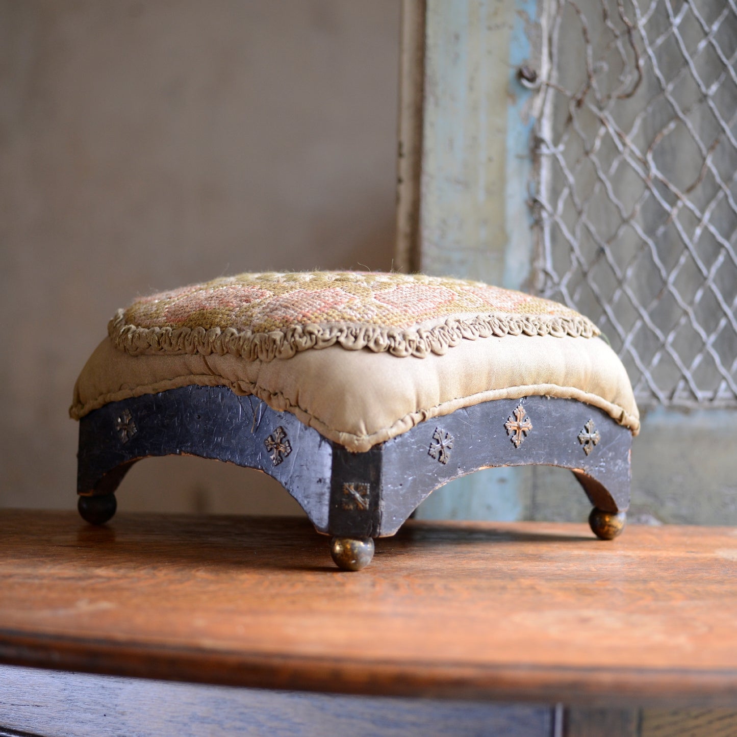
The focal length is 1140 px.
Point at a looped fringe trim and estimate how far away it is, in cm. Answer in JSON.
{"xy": [336, 335], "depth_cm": 67.7}
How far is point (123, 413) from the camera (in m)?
0.80
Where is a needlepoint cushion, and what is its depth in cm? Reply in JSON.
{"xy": [357, 351], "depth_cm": 67.6}
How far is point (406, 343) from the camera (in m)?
0.68
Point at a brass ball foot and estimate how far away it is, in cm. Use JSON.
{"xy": [351, 552], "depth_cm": 68.6}
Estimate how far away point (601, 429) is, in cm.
80.7
